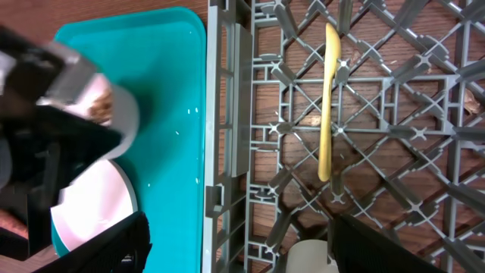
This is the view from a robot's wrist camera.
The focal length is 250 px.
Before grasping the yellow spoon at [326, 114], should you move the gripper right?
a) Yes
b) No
a)
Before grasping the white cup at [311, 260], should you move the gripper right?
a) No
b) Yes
b)
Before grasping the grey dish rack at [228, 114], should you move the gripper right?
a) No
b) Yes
a)
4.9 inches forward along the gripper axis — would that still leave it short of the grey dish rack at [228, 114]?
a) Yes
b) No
a)
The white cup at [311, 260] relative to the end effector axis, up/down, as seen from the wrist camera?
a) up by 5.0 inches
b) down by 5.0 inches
b)
